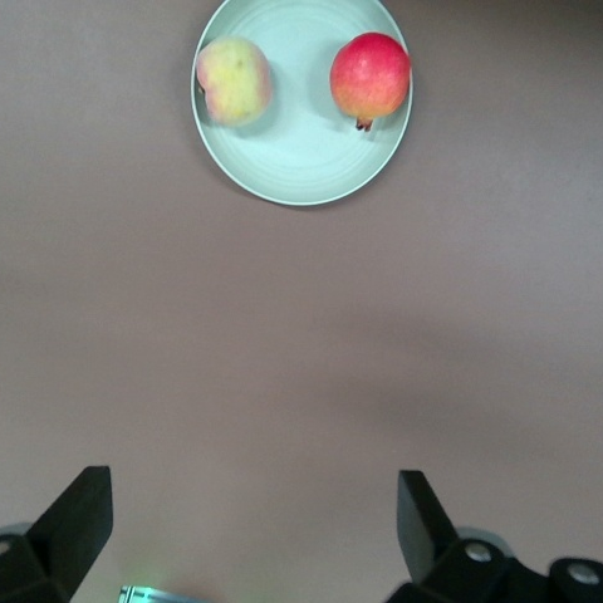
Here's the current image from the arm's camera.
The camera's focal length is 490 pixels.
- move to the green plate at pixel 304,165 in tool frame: Right by 3.0 cm / up by 16.7 cm / forward by 39.2 cm
